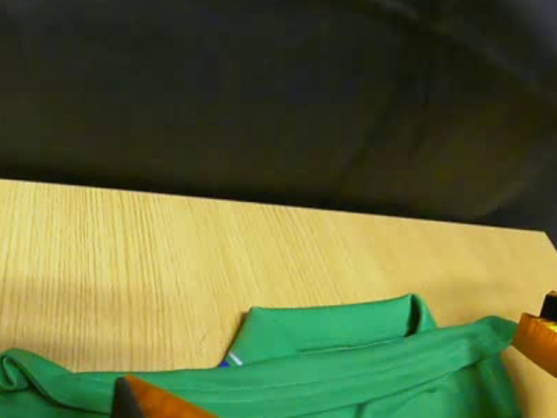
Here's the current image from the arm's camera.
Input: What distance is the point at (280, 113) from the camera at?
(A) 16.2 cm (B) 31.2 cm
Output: (B) 31.2 cm
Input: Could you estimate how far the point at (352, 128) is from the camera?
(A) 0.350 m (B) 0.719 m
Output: (A) 0.350 m
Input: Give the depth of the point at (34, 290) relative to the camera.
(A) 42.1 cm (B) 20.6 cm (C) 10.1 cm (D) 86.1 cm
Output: (B) 20.6 cm
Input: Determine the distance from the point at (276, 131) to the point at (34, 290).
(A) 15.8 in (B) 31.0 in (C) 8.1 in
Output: (C) 8.1 in
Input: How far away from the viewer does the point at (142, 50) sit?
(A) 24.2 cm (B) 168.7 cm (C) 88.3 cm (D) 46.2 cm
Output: (A) 24.2 cm
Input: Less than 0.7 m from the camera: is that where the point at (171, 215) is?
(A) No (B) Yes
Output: (B) Yes
